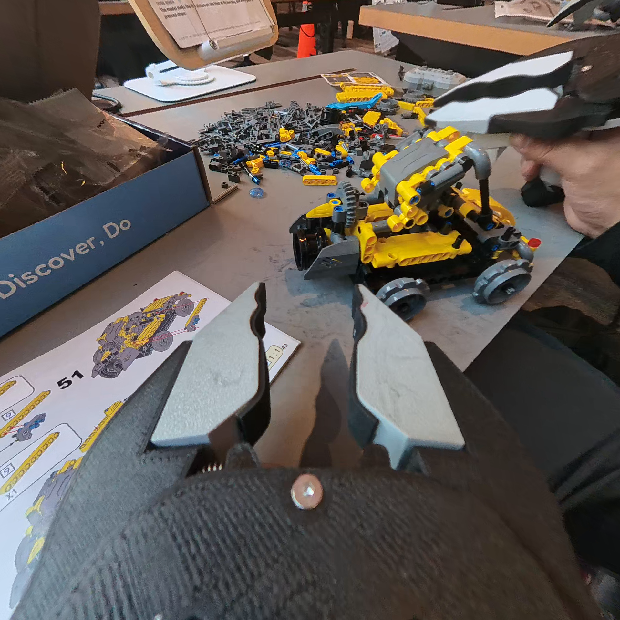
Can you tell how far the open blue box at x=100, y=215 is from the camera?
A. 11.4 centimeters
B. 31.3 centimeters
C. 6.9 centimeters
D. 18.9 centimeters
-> D. 18.9 centimeters
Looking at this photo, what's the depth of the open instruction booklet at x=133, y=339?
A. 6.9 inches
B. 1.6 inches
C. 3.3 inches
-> A. 6.9 inches
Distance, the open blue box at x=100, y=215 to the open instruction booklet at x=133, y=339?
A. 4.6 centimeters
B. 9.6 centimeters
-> B. 9.6 centimeters
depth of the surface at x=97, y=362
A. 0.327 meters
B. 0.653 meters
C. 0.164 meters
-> C. 0.164 meters
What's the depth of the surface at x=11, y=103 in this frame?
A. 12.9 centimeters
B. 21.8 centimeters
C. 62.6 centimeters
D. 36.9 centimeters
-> B. 21.8 centimeters
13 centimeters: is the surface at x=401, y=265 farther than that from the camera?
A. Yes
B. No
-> A. Yes
